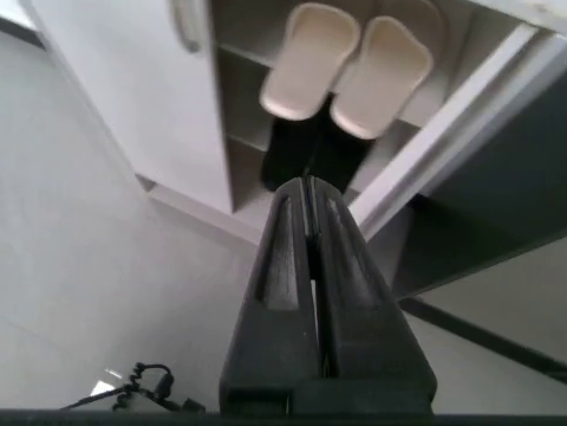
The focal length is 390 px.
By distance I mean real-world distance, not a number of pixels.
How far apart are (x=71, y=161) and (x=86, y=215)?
181mm

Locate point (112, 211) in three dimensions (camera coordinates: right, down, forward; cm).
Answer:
(-51.7, -0.5, 115.6)

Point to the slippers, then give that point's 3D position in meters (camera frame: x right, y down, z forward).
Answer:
(379, 83), at (0.118, -0.160, 0.477)

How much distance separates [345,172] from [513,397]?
2.772 ft

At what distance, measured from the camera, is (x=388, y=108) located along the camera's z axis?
471 mm

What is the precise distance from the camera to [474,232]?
0.719 metres

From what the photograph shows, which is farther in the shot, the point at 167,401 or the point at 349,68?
the point at 167,401

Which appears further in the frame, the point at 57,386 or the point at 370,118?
the point at 57,386

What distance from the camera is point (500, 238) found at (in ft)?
2.015

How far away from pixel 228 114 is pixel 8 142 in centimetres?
87.5

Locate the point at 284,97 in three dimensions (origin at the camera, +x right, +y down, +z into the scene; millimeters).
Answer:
(0, -142, 474)

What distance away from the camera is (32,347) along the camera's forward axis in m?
1.059

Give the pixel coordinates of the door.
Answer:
(458, 135)

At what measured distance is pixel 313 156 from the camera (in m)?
0.703

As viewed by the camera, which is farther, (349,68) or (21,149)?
(21,149)

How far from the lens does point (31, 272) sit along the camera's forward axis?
1108 mm

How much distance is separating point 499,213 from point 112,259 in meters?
0.997

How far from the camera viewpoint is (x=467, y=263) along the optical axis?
2.278 feet

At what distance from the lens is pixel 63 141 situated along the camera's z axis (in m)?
1.187
